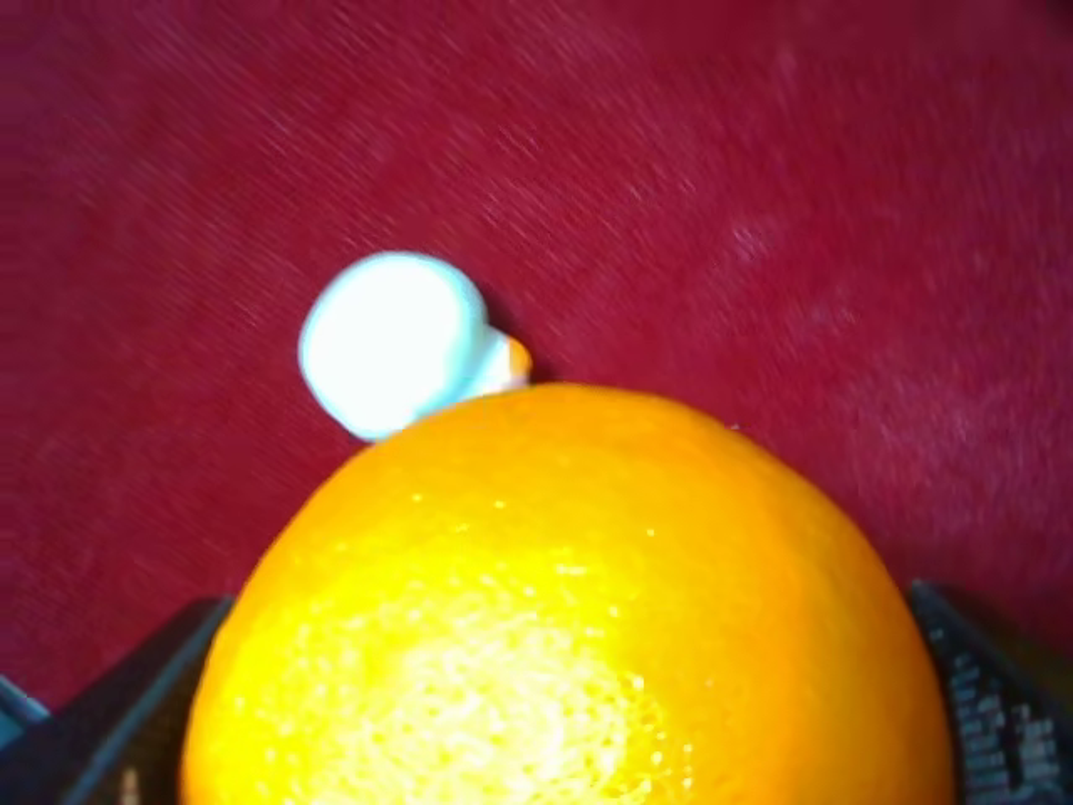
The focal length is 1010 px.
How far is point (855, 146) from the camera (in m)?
0.23
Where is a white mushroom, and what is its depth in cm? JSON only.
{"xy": [394, 342], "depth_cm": 22.7}
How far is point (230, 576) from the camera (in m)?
0.29
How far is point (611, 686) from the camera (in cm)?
7.4
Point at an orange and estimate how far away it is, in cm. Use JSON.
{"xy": [570, 606], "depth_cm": 7.6}
